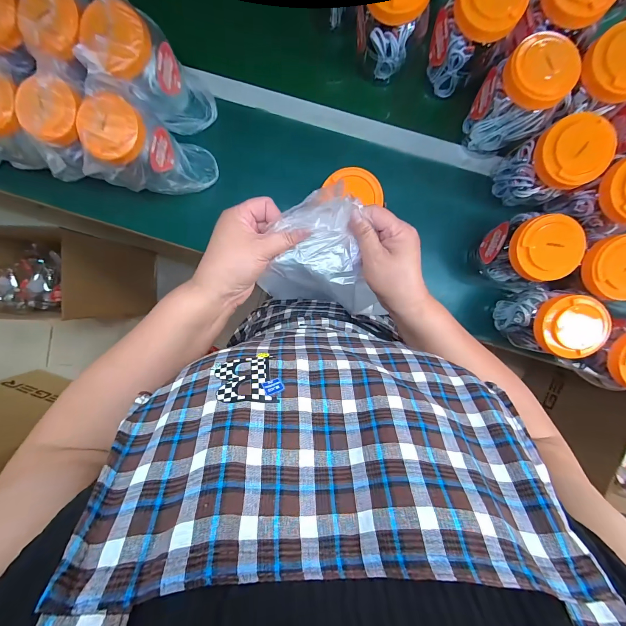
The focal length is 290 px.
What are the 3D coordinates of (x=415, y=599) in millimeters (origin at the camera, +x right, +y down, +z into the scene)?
(47, 131, 132)

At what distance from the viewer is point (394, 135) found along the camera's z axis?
58.9cm

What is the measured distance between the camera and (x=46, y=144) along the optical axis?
0.460m

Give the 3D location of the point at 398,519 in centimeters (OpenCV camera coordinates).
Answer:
(4.3, 10.2, 14.3)

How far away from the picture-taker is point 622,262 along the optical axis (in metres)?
0.414

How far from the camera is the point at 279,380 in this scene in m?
0.203

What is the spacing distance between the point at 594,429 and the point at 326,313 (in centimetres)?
132.0

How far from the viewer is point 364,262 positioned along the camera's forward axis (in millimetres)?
318

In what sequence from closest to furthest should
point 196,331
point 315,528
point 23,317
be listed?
point 315,528
point 196,331
point 23,317

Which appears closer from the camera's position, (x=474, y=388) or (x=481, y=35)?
(x=474, y=388)

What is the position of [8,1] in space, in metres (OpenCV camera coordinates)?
(-0.476, -0.486, 0.451)

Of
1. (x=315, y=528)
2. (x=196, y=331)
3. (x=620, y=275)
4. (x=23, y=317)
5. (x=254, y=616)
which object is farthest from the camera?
(x=23, y=317)

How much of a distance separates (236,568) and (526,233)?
1.642ft

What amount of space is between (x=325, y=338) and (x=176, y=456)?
15.6 cm

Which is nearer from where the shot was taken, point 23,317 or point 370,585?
point 370,585

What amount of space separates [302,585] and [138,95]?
669 mm

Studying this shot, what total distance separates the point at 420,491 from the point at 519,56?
1.822 feet

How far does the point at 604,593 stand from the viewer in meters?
0.138

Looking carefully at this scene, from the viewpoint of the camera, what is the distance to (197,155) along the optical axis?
1.936 feet

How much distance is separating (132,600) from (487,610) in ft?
0.503

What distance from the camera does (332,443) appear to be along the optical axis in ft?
0.592

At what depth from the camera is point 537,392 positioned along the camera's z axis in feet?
4.439
